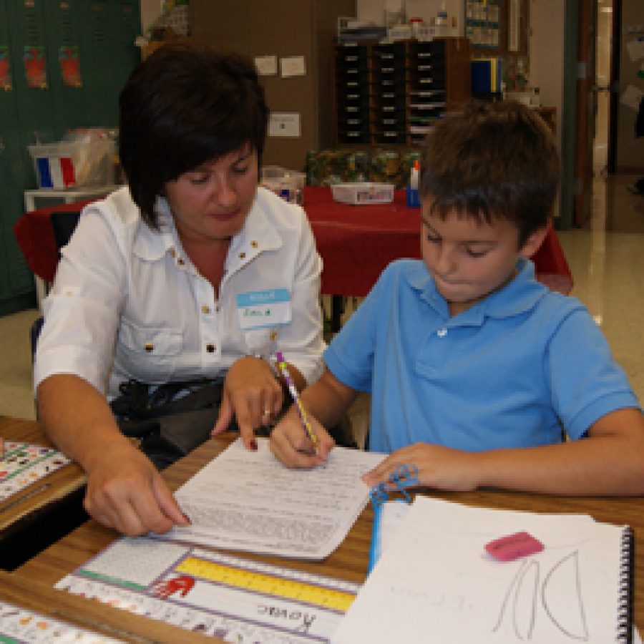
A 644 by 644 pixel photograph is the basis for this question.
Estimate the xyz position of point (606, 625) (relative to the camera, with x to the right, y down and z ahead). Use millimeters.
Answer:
(240, 256, 646)

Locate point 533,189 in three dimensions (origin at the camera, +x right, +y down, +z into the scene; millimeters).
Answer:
(301, -189, 1090)

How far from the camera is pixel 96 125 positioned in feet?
16.9

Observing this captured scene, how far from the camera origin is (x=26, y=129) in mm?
4641

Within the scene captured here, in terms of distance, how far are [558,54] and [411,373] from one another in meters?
6.34

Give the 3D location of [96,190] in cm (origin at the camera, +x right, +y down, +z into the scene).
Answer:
(-136, -80, 464)

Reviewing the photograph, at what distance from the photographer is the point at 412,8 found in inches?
220

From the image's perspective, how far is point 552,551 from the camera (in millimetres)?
757

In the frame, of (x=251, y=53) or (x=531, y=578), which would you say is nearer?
(x=531, y=578)

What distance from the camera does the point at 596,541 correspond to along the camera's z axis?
2.54 ft

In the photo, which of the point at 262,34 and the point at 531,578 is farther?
the point at 262,34

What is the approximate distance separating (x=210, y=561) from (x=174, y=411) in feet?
1.84

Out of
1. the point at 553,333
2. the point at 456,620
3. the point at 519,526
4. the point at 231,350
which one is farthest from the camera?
the point at 231,350

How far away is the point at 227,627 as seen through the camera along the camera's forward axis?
68 cm

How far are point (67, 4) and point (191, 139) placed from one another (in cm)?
409

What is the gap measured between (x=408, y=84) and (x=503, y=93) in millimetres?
903

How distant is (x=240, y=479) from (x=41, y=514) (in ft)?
0.79

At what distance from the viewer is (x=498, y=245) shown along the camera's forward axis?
1.08 m

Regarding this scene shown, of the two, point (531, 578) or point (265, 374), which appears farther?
point (265, 374)

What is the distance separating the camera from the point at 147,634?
2.14 feet

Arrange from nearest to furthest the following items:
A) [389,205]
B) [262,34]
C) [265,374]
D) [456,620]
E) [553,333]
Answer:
[456,620], [553,333], [265,374], [389,205], [262,34]

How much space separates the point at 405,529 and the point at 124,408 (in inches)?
29.2

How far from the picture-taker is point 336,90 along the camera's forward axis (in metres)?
5.57
